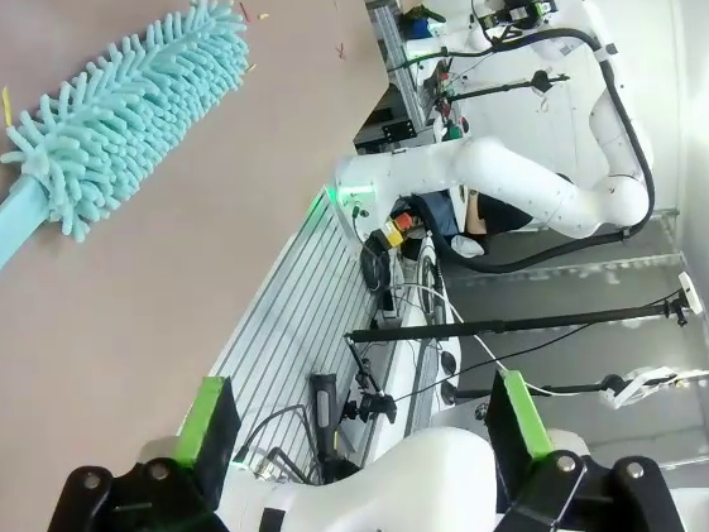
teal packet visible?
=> No.
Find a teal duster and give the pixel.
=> 128,102
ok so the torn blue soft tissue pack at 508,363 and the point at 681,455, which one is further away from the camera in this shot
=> I can't spot any torn blue soft tissue pack.
